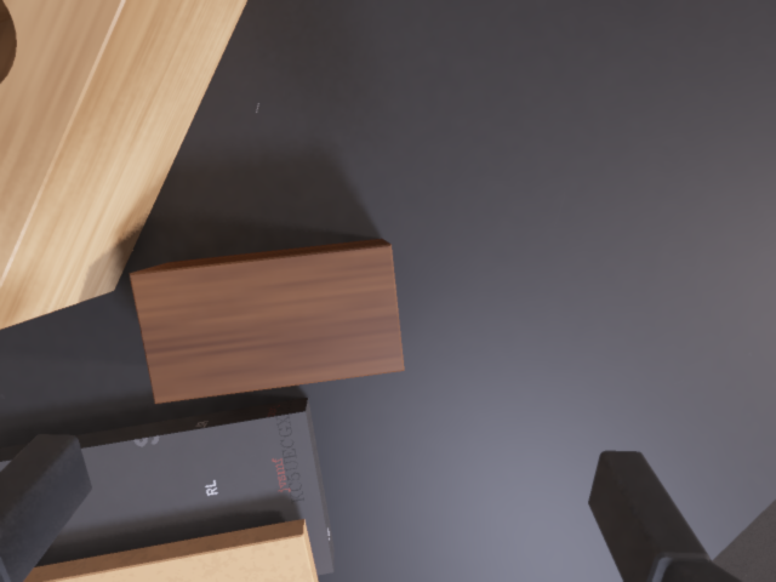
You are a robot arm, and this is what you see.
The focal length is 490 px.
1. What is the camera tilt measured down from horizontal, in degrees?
79
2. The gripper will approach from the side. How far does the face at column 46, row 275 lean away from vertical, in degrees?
0
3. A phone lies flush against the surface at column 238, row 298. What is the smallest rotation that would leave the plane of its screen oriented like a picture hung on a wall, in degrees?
90
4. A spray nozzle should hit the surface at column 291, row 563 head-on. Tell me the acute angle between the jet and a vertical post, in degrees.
9
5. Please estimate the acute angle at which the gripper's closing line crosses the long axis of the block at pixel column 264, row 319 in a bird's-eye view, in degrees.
7
